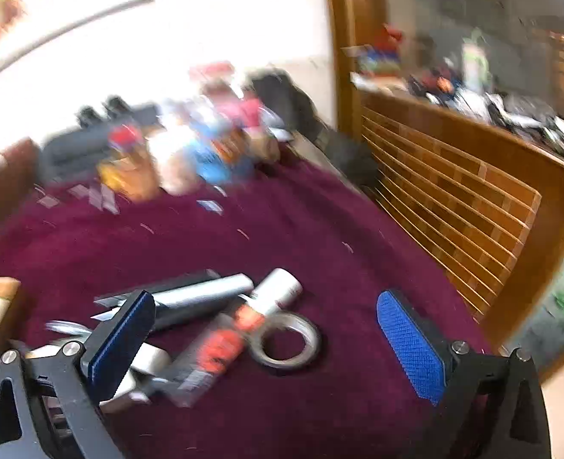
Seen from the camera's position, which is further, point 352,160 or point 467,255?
point 352,160

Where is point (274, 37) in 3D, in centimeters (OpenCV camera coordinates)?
(-2.6, -121.7, 136.4)

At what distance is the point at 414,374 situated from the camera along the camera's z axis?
75 mm

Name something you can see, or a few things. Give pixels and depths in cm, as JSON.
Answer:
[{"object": "tape roll", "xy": [286, 342], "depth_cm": 22.4}, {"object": "wooden lattice rail", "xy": [449, 208], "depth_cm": 77.2}]

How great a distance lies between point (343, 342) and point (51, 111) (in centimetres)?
207.2

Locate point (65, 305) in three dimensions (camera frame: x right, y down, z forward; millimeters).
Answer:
(-277, 104, 245)

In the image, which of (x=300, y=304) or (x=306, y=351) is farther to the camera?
(x=300, y=304)

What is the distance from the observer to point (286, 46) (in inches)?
55.68

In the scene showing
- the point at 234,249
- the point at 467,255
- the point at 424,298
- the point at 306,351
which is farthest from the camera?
the point at 467,255

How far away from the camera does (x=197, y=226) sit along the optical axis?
1.241 feet

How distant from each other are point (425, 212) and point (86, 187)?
1.116 metres

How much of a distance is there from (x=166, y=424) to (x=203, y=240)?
244 millimetres

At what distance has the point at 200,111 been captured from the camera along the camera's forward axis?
1.266 ft

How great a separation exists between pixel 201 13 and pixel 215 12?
83 mm

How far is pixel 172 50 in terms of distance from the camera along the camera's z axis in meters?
1.242

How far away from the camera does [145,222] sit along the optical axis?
394 millimetres

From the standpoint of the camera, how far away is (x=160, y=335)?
0.226m

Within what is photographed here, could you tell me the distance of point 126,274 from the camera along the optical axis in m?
0.298
